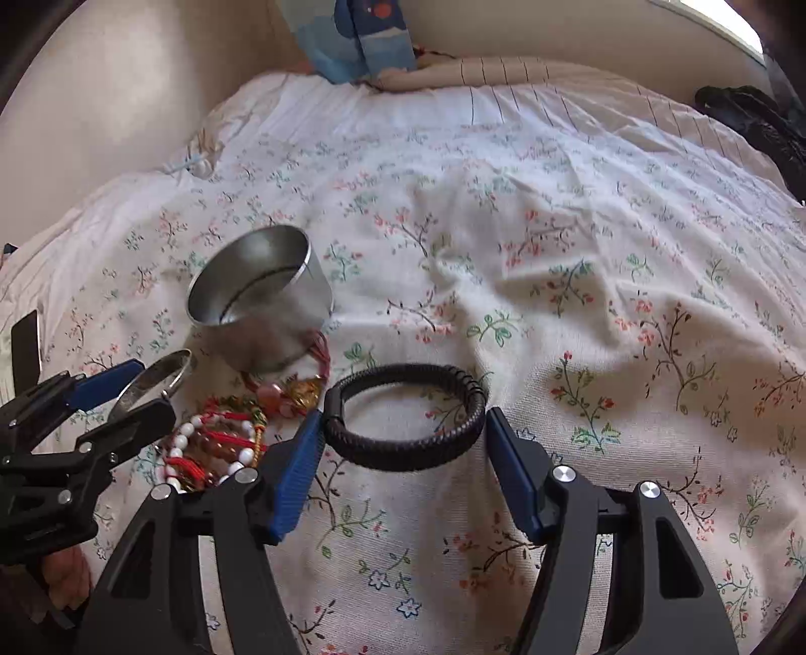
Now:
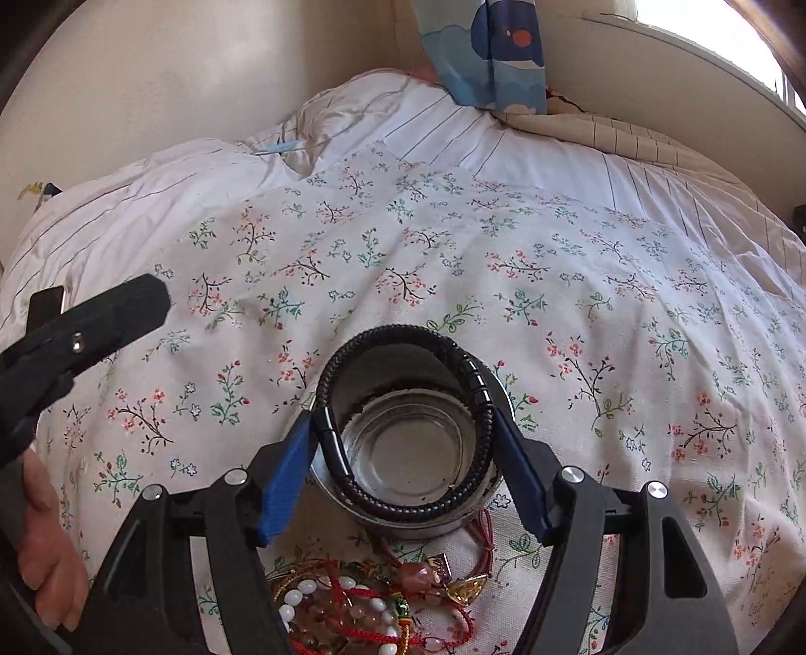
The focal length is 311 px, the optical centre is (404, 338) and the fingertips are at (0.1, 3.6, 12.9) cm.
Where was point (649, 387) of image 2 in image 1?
[470, 223]
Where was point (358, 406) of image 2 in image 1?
[237, 297]
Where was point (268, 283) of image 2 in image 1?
[182, 253]
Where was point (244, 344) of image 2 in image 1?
[169, 297]
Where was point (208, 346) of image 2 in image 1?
[145, 306]
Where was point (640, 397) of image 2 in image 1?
[461, 232]
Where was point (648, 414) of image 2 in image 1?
[472, 243]
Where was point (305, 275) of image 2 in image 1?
[206, 239]
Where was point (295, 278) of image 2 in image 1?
[200, 243]
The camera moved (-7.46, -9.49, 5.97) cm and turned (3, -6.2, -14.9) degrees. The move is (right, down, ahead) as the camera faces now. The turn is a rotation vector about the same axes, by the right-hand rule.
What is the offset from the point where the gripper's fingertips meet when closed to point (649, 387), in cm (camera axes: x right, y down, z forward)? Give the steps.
Same point in image 1: (470, 223)
Lens distortion: too large to triangulate
Depth by eye ~ 16.5 cm
Right of the camera ~ 17.0 cm
Down from the camera ~ 3.4 cm
From the fingertips = (right, down, depth) - fingertips = (17.0, 3.4, 16.5) - (0.1, 3.6, 12.9) = (16.9, -0.2, 3.6) cm
Is that point where the fingertips would close? no
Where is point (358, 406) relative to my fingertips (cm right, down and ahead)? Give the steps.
Same point in image 1: (237, 297)
Lens distortion: too large to triangulate
Depth by eye ~ 16.2 cm
Right of the camera ~ -2.5 cm
Down from the camera ~ 3.7 cm
From the fingertips = (right, down, depth) - fingertips = (-2.5, 3.7, 16.2) - (0.1, 3.6, 12.9) = (-2.6, 0.1, 3.3) cm
Is that point where the fingertips would close? no
